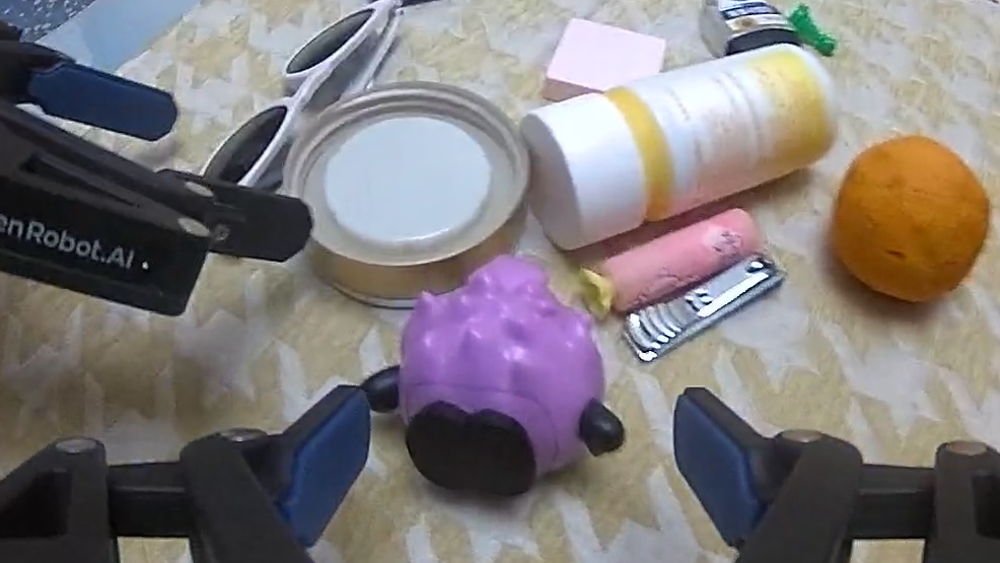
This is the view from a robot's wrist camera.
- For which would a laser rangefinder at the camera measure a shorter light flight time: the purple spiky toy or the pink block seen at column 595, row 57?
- the purple spiky toy
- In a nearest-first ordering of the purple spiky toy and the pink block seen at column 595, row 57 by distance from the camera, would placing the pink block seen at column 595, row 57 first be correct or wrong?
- wrong
